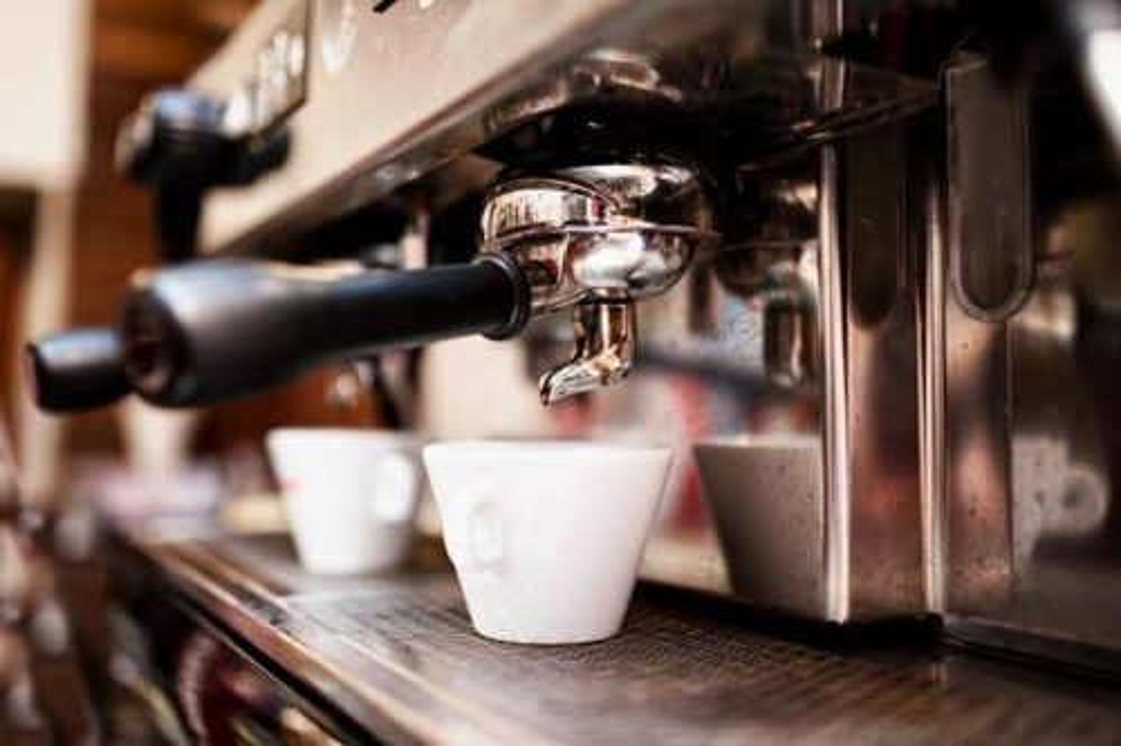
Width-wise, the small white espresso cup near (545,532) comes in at 6 centimeters.
